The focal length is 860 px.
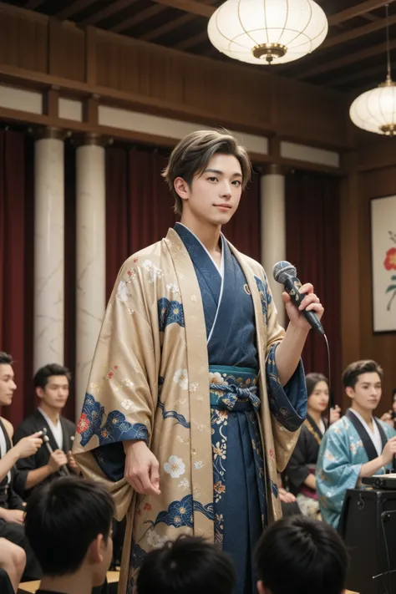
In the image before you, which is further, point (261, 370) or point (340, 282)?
point (340, 282)

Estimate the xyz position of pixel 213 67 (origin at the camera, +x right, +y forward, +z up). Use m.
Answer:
(0.12, 6.63, 1.77)

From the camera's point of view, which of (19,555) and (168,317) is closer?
(168,317)

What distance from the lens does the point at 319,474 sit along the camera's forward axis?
4.61 meters

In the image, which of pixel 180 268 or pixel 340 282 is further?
pixel 340 282

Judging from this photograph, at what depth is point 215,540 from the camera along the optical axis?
2.07m

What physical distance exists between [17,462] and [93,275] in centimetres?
162

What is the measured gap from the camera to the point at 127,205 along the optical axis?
648 centimetres

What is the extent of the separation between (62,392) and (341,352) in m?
3.28

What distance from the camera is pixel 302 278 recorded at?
290 inches

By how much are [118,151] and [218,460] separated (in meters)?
4.66

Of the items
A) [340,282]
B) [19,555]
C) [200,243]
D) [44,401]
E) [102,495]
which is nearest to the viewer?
[102,495]

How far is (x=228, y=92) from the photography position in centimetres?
667

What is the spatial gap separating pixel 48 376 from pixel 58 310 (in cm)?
75

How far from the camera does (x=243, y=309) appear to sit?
2.21m

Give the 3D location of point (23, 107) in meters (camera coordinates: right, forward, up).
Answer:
(-1.15, 5.70, 1.25)

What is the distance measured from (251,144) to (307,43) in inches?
81.3

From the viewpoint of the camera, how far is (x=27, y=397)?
5902mm

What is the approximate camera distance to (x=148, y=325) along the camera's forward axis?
2.10 meters

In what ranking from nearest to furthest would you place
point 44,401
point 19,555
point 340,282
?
1. point 19,555
2. point 44,401
3. point 340,282

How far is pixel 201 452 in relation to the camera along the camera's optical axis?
206 centimetres

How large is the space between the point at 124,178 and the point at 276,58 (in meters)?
1.94

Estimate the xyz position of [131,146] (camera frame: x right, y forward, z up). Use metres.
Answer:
(-0.50, 6.49, 1.13)
